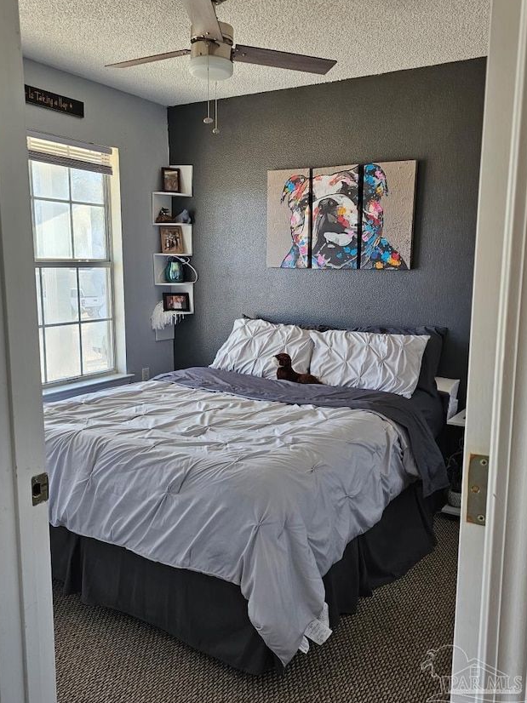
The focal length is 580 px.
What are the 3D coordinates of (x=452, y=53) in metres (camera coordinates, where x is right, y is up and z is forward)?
(1.08, 1.71, 3.34)

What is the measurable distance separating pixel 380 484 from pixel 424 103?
241 cm

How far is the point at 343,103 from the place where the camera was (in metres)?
3.90

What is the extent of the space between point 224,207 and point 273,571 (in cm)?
318

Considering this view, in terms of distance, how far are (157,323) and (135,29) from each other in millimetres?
2176

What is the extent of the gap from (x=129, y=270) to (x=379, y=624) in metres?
3.03

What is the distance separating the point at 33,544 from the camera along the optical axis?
1.19 meters

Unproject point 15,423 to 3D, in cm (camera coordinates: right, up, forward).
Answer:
(-48, -14, 113)

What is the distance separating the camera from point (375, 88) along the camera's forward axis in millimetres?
3776

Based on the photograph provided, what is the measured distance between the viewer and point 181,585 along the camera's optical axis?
2171 mm

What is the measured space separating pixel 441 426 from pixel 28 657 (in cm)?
269

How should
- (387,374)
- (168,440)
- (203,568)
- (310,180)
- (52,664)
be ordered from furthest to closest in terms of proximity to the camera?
(310,180) → (387,374) → (168,440) → (203,568) → (52,664)

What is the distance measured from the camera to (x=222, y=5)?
8.95ft

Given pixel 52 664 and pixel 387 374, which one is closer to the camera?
pixel 52 664

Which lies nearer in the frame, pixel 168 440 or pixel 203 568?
pixel 203 568

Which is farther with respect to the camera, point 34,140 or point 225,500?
point 34,140

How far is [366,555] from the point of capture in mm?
2583

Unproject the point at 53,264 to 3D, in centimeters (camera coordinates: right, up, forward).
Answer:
(-141, 58, 391)

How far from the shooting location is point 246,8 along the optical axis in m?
2.77

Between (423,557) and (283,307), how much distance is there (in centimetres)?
207

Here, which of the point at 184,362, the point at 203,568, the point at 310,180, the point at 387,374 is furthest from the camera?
the point at 184,362

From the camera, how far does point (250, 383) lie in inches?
140

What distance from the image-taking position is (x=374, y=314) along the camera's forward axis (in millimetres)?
3955
